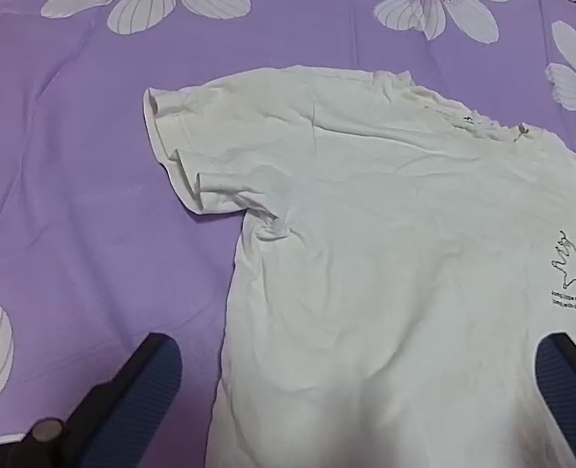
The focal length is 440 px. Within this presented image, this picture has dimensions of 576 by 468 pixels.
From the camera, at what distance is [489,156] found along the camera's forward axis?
346mm

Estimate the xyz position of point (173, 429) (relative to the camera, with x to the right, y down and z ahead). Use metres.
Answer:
(-0.059, 0.094, 0.192)

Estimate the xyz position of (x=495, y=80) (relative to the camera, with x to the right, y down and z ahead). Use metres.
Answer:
(0.222, -0.169, 0.416)

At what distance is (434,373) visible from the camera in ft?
0.763

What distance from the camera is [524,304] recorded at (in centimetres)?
27.5

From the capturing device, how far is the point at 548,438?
0.223 metres

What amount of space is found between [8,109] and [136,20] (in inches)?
5.55

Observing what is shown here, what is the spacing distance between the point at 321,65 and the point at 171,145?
0.162m

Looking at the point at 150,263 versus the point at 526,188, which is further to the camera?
the point at 526,188

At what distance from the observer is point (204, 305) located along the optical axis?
0.230m

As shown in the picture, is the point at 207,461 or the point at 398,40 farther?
the point at 398,40

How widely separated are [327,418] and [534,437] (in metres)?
0.138

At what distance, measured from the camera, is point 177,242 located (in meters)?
0.245

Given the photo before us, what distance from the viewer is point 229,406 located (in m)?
0.202

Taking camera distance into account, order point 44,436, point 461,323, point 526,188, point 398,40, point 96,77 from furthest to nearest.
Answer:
1. point 398,40
2. point 526,188
3. point 96,77
4. point 461,323
5. point 44,436

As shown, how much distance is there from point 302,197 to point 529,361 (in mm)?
189

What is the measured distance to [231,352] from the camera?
218 mm

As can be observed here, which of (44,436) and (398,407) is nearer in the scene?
(44,436)

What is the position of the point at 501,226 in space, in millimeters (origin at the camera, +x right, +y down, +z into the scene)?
(165, -5, 311)

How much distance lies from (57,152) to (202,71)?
13.1 centimetres

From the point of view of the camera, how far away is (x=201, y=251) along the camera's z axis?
24.6 cm

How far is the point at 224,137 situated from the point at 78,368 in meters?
0.175

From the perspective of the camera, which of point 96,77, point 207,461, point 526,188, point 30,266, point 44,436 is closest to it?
point 44,436
